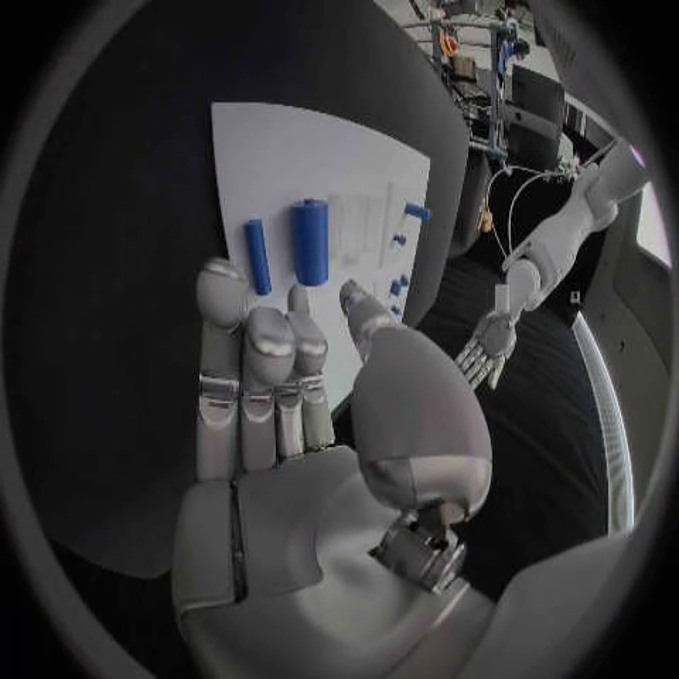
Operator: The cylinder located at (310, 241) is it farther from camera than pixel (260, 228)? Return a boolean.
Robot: true
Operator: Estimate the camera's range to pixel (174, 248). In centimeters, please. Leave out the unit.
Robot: 10.1
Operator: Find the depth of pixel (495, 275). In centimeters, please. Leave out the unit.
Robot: 213.2
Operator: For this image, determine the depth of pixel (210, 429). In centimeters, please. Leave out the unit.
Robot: 7.1
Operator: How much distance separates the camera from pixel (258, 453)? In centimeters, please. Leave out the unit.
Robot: 8.4
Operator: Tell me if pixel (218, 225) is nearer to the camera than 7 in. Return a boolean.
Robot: true
